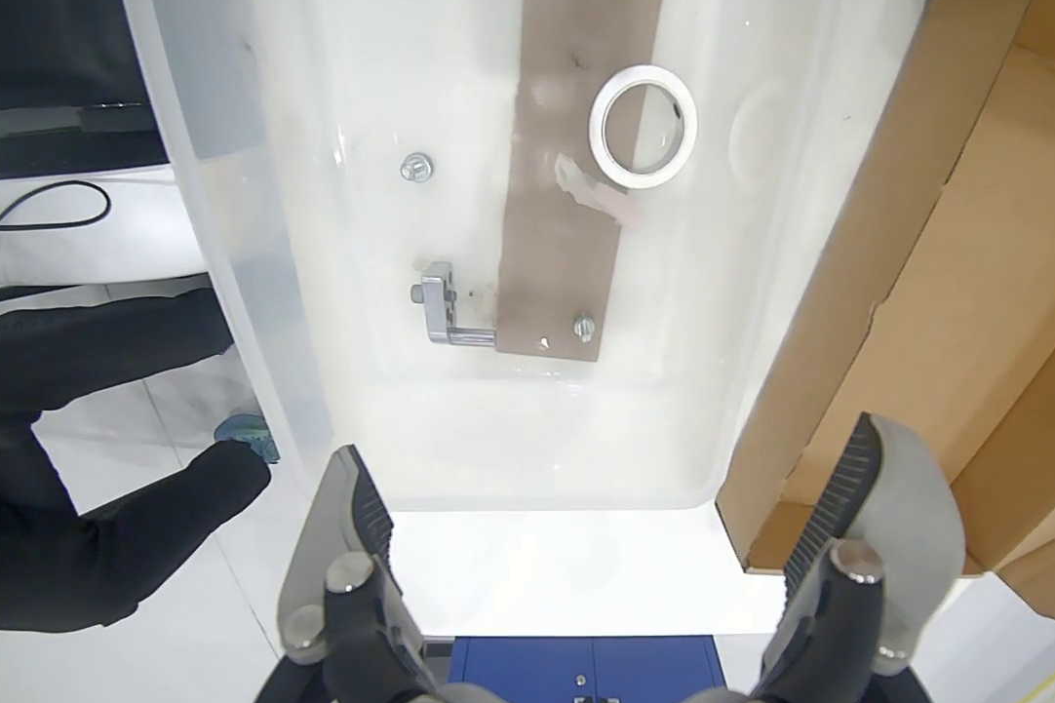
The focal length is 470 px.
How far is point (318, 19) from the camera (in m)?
0.181
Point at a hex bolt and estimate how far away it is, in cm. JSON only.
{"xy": [417, 165], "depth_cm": 20.9}
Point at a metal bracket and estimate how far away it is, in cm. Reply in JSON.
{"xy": [444, 314], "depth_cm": 23.5}
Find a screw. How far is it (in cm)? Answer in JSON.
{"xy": [583, 325], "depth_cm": 26.8}
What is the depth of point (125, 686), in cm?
175.2
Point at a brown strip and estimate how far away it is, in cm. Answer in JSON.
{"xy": [577, 119], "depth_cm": 21.3}
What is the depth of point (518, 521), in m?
0.362
